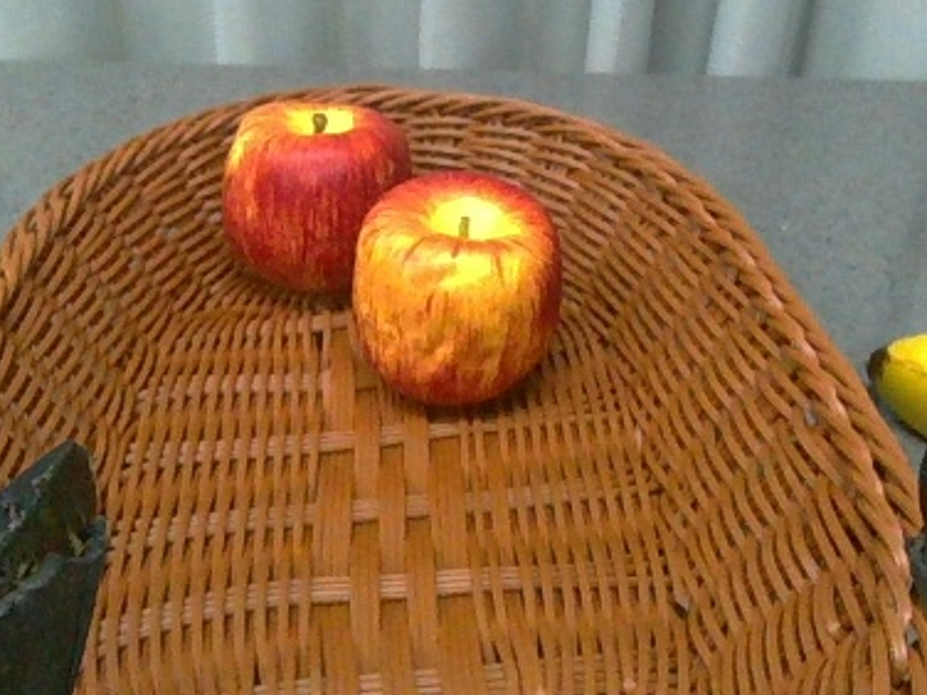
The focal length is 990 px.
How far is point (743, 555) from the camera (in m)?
0.244
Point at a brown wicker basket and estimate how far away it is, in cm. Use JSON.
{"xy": [607, 595], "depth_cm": 25.9}
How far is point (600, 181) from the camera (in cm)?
37.5
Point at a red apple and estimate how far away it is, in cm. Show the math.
Pixel: (459, 250)
Edges: (457, 171), (457, 405)
Size in pixels = 405 - 171 = 234 px
Actual size ~ 7.6 cm
Distance from the camera = focal length * actual size / size in pixels = 990 * 7.6 / 234 = 32.2 cm
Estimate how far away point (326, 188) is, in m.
0.332
